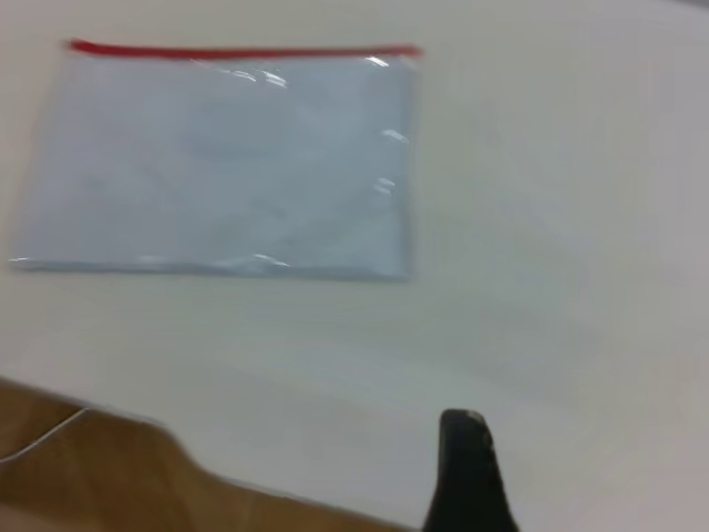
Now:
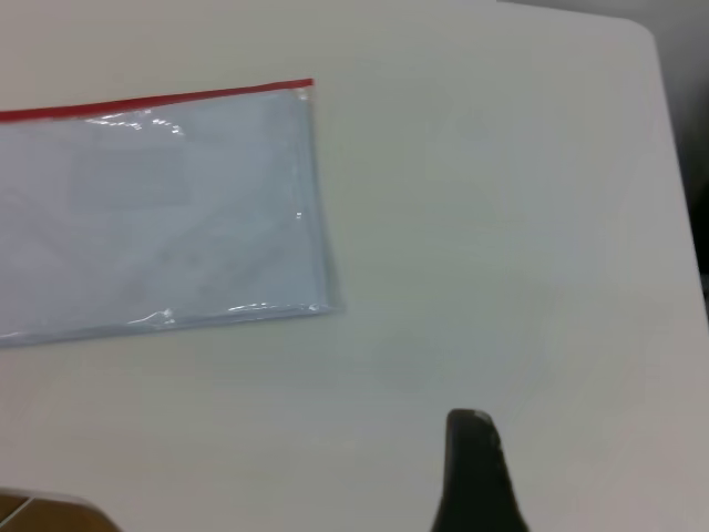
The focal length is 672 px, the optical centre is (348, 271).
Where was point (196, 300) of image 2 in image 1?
[282, 253]
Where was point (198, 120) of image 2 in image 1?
[305, 78]
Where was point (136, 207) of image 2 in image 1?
[237, 156]
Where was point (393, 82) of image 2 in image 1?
[501, 62]
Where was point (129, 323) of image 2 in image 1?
[218, 265]
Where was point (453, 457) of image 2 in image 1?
on the gripper
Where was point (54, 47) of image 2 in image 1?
out of view
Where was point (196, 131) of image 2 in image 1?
[302, 88]
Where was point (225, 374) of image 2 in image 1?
[301, 326]
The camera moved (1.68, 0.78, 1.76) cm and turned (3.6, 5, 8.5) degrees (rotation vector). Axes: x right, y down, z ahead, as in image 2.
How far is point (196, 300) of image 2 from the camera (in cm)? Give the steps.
Match in image 1: (282, 253)
Lens distortion: small
Without the rotation = (282, 253) rotated by (-3.6, -5, -8.5) degrees = (223, 310)
Parallax in x = 223 - 196 = 27 px
Pixels from centre = 223 - 348 = -125 px
Depth = (focal length × move right - pixels from centre × move ahead) / parallax = (672 × 1.68 - (-125) × 1.76) / 27 = (1128.96 - (-220)) / 27 = 1348.96 / 27 = 50.0 cm
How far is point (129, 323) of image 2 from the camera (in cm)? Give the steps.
Match in image 1: (218, 265)
Lens distortion: small
Without the rotation = (218, 265) rotated by (-3.6, -5, -8.5) degrees = (159, 332)
Parallax in x = 159 - 129 = 30 px
Pixels from centre = 159 - 348 = -189 px
Depth = (focal length × move right - pixels from centre × move ahead) / parallax = (672 × 1.68 - (-189) × 1.76) / 30 = (1128.96 - (-332.64)) / 30 = 1461.6 / 30 = 48.7 cm
